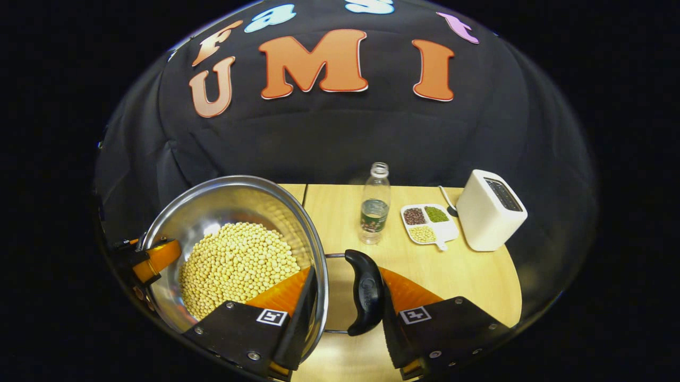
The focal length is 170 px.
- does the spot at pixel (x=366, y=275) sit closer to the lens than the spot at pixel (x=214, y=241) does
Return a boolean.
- true
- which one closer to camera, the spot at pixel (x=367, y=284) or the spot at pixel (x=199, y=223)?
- the spot at pixel (x=367, y=284)
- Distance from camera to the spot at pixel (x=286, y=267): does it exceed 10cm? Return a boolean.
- true
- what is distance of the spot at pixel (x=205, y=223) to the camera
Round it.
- approx. 20cm
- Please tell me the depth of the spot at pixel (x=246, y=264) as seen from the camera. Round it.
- approx. 18cm
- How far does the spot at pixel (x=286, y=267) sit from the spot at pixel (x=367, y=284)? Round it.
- approx. 11cm
